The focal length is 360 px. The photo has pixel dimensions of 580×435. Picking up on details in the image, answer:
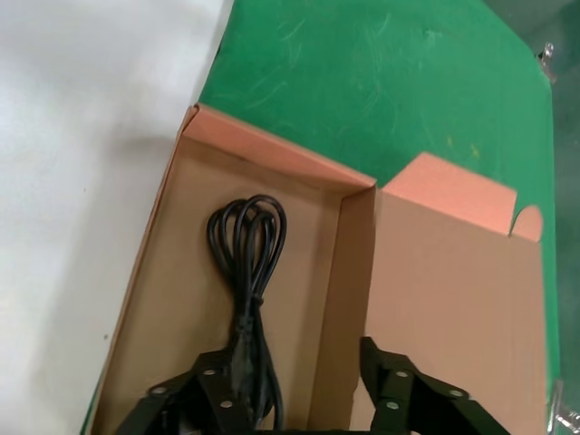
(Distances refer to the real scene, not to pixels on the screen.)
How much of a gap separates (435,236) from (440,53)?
32.6 cm

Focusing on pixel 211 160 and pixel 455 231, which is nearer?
pixel 211 160

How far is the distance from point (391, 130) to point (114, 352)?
373 mm

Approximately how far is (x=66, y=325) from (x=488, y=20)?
2.451 feet

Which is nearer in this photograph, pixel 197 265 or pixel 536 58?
pixel 197 265

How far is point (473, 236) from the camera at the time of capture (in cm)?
36.5

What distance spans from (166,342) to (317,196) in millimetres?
191

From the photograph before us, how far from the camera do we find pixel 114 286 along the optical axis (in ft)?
0.853

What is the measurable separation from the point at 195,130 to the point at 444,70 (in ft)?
1.331

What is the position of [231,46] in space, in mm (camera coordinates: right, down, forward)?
(-60, -171, 348)

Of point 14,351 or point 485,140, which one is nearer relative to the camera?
point 14,351

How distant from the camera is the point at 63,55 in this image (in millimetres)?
275

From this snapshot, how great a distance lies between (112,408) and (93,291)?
0.082 meters

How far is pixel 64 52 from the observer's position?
10.88 inches

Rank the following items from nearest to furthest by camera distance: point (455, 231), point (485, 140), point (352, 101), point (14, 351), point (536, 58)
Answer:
point (14, 351) < point (455, 231) < point (352, 101) < point (485, 140) < point (536, 58)

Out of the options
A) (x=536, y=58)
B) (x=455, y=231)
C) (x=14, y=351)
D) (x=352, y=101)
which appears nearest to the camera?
(x=14, y=351)

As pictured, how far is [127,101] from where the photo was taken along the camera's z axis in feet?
0.961

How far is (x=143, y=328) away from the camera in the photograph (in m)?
0.262

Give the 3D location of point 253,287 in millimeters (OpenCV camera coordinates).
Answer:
(-31, 54, 285)

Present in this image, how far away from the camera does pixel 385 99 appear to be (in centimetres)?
44.3

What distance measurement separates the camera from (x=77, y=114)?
271 mm

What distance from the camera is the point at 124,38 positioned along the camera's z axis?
30.3cm

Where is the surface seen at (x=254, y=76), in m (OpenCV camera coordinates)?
(-0.038, -0.143, 0.354)
